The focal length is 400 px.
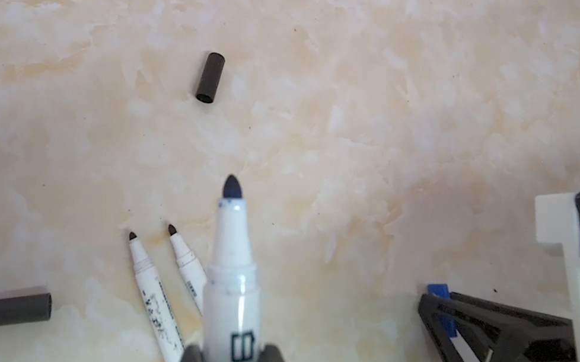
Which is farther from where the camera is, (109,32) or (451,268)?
(451,268)

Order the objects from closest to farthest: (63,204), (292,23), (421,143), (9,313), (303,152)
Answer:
(9,313) → (63,204) → (303,152) → (292,23) → (421,143)

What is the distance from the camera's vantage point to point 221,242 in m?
0.09

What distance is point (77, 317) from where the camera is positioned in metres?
0.23

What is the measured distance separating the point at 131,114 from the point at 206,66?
0.06 meters

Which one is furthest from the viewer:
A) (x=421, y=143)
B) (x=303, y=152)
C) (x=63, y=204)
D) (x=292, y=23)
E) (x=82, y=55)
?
(x=421, y=143)

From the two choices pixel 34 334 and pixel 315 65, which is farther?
pixel 315 65

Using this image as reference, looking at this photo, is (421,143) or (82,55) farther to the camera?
(421,143)

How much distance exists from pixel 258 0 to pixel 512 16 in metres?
0.28

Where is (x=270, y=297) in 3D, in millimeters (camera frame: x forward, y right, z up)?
(278, -16, -72)

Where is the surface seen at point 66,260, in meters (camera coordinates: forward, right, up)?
(0.229, -0.136, -0.046)

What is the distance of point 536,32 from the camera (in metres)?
0.45

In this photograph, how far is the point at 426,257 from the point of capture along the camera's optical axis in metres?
0.34

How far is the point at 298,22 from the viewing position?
1.094 ft

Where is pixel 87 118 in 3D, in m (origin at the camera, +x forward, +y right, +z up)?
(0.249, -0.137, 0.039)

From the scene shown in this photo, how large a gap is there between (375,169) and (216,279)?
262 millimetres

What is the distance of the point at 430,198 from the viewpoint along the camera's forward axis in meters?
0.35

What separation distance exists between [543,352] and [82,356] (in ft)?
0.82

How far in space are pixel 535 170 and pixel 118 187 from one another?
0.37 meters

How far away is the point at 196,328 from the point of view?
0.832ft

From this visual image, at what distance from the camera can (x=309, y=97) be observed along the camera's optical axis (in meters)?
0.32

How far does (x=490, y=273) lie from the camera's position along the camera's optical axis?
0.36m

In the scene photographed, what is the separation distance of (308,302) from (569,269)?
5.71 inches
